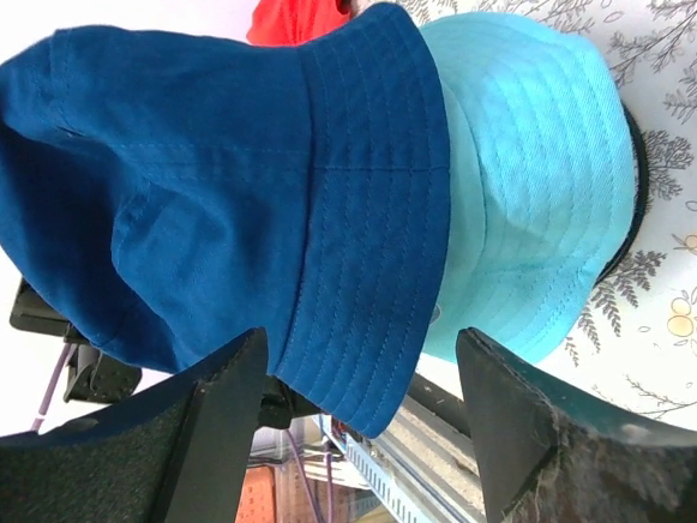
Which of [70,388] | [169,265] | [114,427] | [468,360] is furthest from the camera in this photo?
[70,388]

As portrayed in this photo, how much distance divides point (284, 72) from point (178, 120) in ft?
0.139

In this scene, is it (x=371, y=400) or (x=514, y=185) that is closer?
(x=514, y=185)

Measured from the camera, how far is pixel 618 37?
0.858ft

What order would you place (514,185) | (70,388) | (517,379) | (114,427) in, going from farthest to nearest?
(70,388) → (514,185) → (517,379) → (114,427)

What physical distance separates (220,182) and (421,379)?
0.361 meters

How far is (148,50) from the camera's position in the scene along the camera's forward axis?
16.0 cm

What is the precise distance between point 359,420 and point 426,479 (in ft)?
1.005

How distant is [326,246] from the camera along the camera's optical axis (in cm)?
15.9

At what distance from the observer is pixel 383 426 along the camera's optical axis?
7.45 inches

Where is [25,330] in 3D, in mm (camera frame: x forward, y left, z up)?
(423, 287, -61)

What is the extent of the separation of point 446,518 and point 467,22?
40.5 centimetres

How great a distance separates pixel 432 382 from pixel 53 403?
1.280 ft

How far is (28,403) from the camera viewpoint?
77.2cm

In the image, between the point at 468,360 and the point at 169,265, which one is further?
the point at 169,265

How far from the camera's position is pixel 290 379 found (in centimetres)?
18.9

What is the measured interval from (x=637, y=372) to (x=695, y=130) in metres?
0.131

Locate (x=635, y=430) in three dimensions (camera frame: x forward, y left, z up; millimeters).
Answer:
(61, -39, -23)

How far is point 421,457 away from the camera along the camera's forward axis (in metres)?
0.458

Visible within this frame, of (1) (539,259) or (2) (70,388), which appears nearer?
(1) (539,259)

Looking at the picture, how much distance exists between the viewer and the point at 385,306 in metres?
0.163

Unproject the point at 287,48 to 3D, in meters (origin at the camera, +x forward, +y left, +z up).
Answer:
(0.180, 0.023, 0.081)

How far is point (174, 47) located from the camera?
0.165 metres
